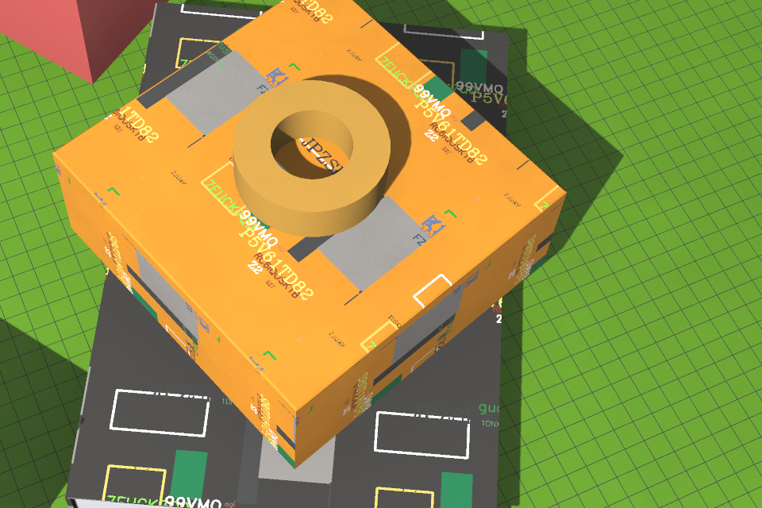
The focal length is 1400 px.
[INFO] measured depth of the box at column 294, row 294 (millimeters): 531
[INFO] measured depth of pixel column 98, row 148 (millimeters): 557
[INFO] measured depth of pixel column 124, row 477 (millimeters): 555
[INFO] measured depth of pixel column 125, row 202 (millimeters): 546
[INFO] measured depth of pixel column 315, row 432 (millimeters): 544
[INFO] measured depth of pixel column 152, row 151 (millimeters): 558
